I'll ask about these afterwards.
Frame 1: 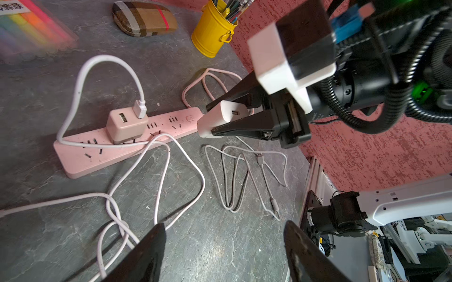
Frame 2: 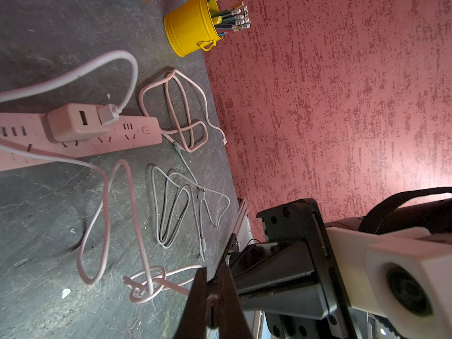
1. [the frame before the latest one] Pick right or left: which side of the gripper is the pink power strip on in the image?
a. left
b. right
a.
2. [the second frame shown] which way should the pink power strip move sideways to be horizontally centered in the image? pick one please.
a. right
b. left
a.
